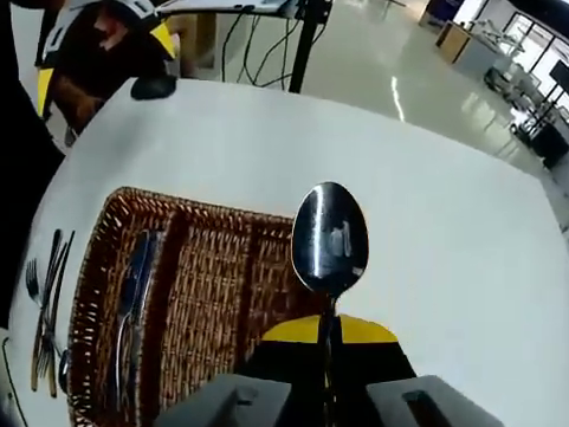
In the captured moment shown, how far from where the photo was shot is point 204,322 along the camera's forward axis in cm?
22.3

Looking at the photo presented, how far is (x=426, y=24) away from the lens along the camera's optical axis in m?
3.930

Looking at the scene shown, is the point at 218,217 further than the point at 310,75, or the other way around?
the point at 310,75

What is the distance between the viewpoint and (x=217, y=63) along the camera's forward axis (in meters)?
1.666

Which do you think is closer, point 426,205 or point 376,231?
point 376,231

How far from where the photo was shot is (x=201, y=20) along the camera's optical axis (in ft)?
3.957

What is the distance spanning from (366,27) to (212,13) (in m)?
4.230

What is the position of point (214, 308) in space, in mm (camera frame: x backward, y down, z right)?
(-232, 94, -73)

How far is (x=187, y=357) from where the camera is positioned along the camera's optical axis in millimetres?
202

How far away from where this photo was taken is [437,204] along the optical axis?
344mm

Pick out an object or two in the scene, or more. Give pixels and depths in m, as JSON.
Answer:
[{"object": "spoon", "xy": [329, 239], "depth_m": 0.136}, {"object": "basket", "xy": [212, 284], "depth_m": 0.245}]

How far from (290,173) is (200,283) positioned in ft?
0.610

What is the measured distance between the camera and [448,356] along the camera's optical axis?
0.224 meters

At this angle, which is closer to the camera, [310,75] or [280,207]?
[280,207]

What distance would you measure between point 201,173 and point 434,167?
392mm

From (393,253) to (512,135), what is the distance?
160.34 inches

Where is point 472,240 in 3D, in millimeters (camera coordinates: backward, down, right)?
(-317, 48, 299)

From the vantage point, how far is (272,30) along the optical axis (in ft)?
8.478
